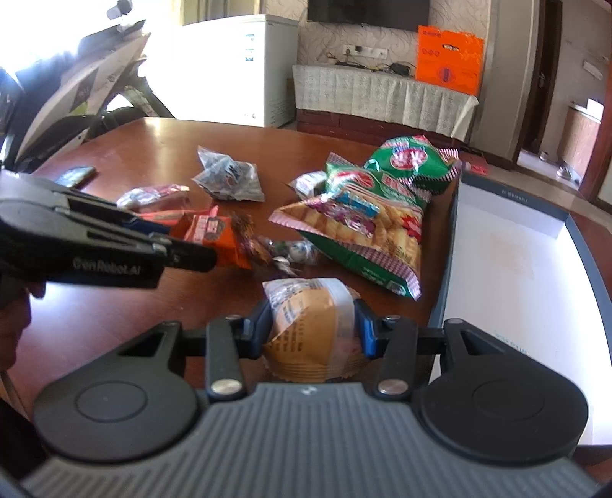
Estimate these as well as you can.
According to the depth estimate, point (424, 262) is 23.6 cm from the camera.
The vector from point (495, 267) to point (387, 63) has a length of 209.7 cm.
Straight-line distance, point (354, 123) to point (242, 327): 189.1 cm.
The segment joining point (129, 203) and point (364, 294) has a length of 27.2 cm.
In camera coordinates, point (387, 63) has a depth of 179.9 cm.
